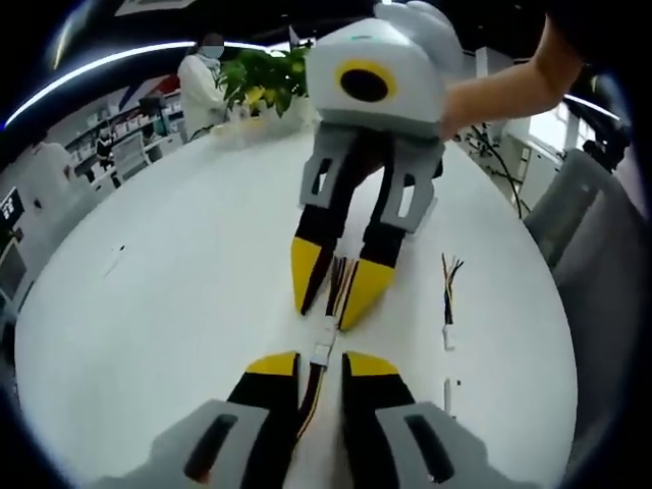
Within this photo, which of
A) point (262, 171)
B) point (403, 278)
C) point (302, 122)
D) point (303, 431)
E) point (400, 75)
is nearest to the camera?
point (400, 75)

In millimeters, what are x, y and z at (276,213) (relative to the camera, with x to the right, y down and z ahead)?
(-55, -47, 244)

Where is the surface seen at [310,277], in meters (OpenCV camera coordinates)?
(-0.008, 0.015, 0.131)

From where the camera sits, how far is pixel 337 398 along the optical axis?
0.340 feet

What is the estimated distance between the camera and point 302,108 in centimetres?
52.2

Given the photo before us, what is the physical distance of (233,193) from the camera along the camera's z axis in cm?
29.7

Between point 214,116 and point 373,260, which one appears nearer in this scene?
point 373,260

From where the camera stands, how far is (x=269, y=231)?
0.220 m

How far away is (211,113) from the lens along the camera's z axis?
103.7 cm

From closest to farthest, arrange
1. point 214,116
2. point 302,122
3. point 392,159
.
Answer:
point 392,159 < point 302,122 < point 214,116

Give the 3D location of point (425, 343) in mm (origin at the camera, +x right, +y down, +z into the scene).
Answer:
(68, 60, 124)

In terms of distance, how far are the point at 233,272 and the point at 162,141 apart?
3.305m

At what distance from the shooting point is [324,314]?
0.483 feet

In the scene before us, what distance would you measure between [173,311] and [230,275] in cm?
6.4

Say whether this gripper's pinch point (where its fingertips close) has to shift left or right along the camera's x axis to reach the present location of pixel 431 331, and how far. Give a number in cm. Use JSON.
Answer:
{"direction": "right", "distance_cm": 7.7}

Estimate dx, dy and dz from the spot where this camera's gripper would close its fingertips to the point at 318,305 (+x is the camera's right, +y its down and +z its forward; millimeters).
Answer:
(-2, -13, 28)

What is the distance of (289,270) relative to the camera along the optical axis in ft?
0.587

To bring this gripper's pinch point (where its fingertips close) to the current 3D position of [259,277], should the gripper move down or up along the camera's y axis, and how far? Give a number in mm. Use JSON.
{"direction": "up", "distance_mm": 30}

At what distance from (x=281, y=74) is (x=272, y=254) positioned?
21.34 inches

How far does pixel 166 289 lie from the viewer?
166mm

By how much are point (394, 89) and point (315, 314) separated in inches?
5.68

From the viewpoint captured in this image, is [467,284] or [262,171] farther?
[262,171]

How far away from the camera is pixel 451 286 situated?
15.5 cm

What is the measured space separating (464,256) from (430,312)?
0.267 ft

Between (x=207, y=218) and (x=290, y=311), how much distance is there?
0.605 feet

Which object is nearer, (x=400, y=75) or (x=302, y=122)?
(x=400, y=75)

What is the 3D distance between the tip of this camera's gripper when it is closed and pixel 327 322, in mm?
14
